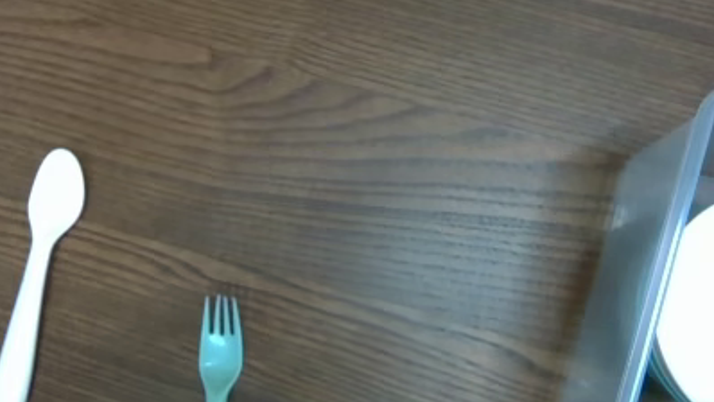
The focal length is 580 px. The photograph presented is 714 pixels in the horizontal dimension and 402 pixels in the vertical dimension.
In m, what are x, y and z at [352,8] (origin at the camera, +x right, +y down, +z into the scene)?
(-0.003, -0.118, 0.369)

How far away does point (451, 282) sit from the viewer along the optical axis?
344 millimetres

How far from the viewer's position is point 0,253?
342 mm

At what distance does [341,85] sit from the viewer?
0.361m

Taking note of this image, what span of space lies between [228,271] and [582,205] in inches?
8.40

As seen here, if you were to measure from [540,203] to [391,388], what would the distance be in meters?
0.140

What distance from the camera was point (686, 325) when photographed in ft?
1.046

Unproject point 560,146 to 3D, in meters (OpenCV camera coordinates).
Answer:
(0.121, -0.032, 0.357)

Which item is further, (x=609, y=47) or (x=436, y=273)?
(x=609, y=47)

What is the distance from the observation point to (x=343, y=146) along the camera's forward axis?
13.99 inches

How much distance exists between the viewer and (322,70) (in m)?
0.362

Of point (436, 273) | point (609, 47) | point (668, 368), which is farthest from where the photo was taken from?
point (609, 47)

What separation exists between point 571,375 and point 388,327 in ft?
0.357

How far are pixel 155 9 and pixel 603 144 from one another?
287 mm

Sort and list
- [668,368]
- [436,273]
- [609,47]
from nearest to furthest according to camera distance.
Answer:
[668,368], [436,273], [609,47]

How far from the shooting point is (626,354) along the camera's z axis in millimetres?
250

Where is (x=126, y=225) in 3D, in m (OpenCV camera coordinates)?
(-0.140, 0.015, 0.346)

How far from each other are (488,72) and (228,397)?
249 millimetres

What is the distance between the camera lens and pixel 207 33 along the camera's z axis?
365mm

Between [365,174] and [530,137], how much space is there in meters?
0.101

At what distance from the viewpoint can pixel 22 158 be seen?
1.152ft

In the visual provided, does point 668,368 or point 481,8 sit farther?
point 481,8

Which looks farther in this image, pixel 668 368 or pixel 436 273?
pixel 436 273
